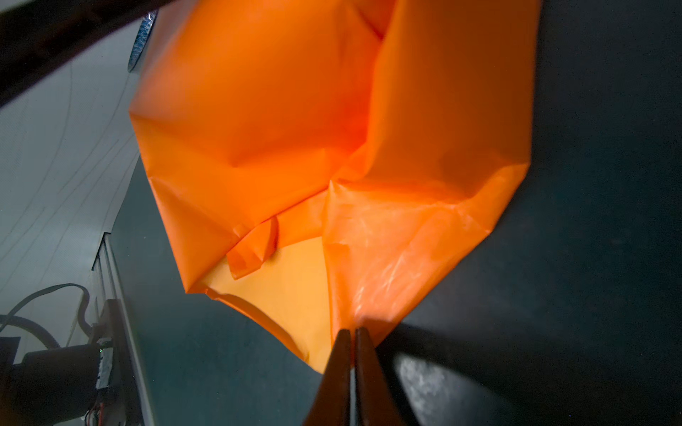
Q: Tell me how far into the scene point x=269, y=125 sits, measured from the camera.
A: Judging by eye, point x=269, y=125 is 88 mm from the camera.
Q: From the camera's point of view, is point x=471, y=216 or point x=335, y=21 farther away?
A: Of point x=335, y=21 and point x=471, y=216, the one with the larger depth is point x=471, y=216.
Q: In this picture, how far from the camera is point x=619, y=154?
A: Along the camera's viewing axis, point x=619, y=154 is 65 mm out.
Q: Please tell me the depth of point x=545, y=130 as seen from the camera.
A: Looking through the camera, point x=545, y=130 is about 76 mm away.
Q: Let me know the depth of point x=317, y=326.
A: The distance from the camera to point x=317, y=326 is 111 mm.
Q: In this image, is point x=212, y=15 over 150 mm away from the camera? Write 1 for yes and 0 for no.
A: 0
